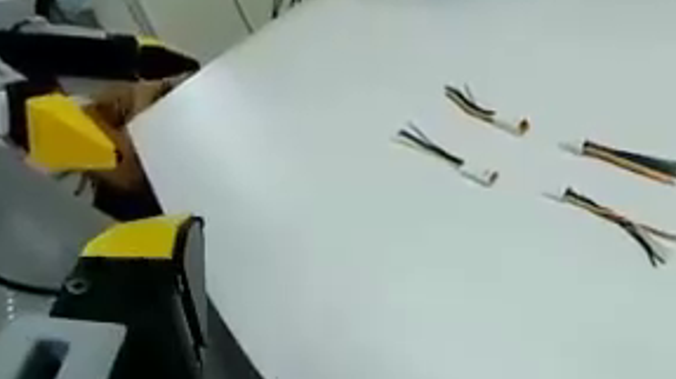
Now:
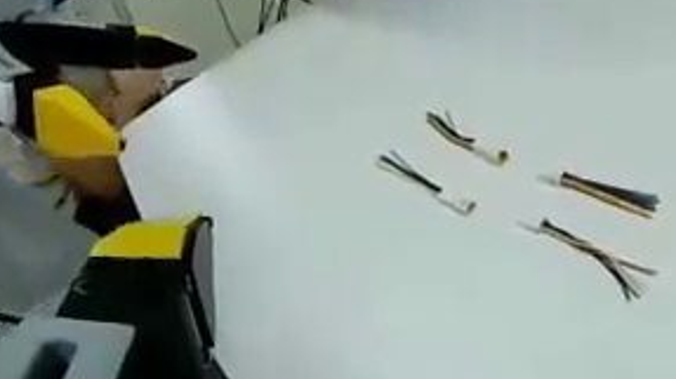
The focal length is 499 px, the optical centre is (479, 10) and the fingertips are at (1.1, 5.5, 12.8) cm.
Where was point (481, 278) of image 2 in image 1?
[504, 249]
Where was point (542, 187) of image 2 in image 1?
[565, 155]
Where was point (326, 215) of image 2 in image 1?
[343, 192]
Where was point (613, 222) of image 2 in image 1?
[637, 189]
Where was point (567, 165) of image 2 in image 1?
[588, 135]
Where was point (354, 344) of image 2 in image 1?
[373, 321]
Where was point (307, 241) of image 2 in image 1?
[324, 219]
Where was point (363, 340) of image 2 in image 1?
[383, 316]
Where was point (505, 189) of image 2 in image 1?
[527, 159]
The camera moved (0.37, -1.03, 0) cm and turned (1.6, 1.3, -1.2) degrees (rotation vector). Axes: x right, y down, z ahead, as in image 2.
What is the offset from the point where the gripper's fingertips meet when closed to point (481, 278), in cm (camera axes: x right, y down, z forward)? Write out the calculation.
In image 1: (504, 249)
Lens distortion: too large to triangulate
Depth by eye ~ 26.2 cm
Right of the camera ~ 0.1 cm
Down from the camera ~ 15.8 cm
From the fingertips = (right, down, depth) - fingertips = (0.1, 15.8, 26.2) - (1.1, 5.5, 12.8) = (-1.0, 10.3, 13.4) cm
Between the fingers? no
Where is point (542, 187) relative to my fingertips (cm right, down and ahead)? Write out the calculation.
In image 1: (565, 155)
Lens distortion: too large to triangulate
Depth by eye ~ 31.6 cm
Right of the camera ~ 4.2 cm
Down from the camera ~ 11.8 cm
From the fingertips = (right, down, depth) - fingertips = (4.2, 11.8, 31.6) - (1.1, 5.5, 12.8) = (3.1, 6.3, 18.8) cm
Between the fingers? no
